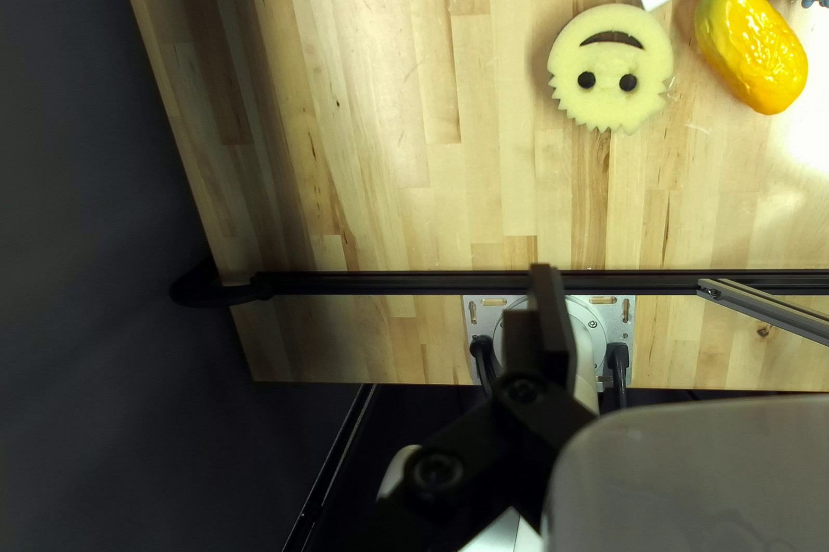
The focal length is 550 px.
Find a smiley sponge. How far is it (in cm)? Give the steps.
Position in the image: (610, 51)
Endpoints: (548, 61), (671, 73)
Size in pixels = sqrt((671 - 548)**2 + (73 - 61)**2) = 124 px
Actual size ~ 10.1 cm
Distance = focal length * actual size / size in pixels = 550 * 10.1 / 124 = 44.8 cm
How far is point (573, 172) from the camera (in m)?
0.54
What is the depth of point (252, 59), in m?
0.52
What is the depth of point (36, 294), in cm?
46.0
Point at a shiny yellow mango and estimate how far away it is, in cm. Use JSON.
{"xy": [750, 44], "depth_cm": 42.8}
